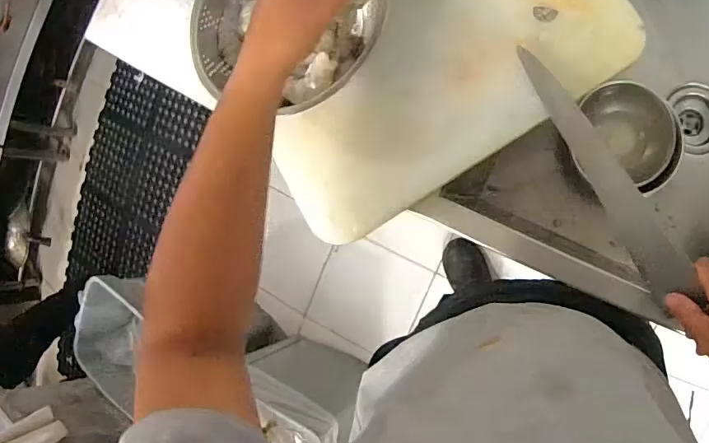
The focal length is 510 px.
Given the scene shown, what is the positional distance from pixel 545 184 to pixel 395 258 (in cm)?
71.4

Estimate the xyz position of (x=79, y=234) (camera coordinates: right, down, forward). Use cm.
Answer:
(-113.2, 8.0, 185.3)

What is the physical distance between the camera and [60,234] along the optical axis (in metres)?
1.92

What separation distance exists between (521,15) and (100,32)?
0.61 meters

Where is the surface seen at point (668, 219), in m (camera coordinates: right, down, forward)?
(0.485, 0.006, 0.681)

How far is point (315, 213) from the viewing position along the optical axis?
1.715 ft

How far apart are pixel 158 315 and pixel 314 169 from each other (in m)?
0.26

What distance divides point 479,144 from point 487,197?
310 mm

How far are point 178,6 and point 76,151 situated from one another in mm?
1507

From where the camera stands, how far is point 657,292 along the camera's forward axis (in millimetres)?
380

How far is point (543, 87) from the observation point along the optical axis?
42.3 centimetres

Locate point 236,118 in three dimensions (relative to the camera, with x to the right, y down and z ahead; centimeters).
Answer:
(-8.1, -6.6, 33.0)

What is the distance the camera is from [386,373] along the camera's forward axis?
0.50 metres

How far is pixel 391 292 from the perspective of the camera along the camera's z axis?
138.1 cm

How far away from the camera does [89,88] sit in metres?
1.76

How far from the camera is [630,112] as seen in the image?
0.65 m

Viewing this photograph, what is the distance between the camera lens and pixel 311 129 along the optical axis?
526mm
